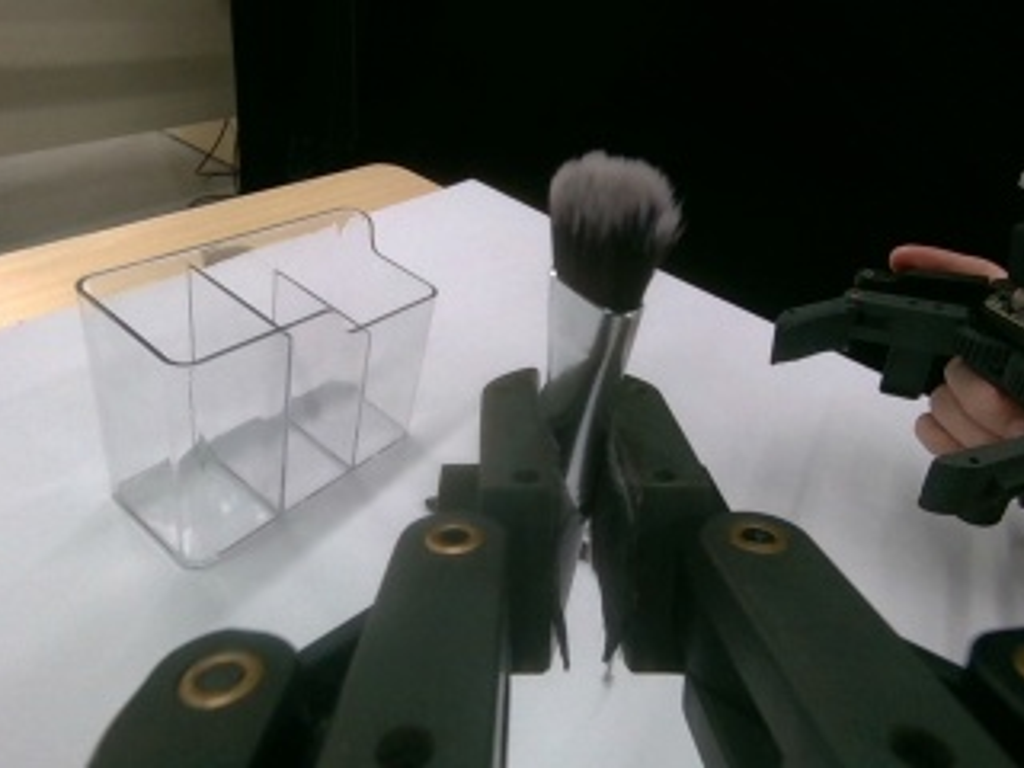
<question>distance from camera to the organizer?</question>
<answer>10 in.</answer>
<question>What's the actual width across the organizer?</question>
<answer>5 in.</answer>
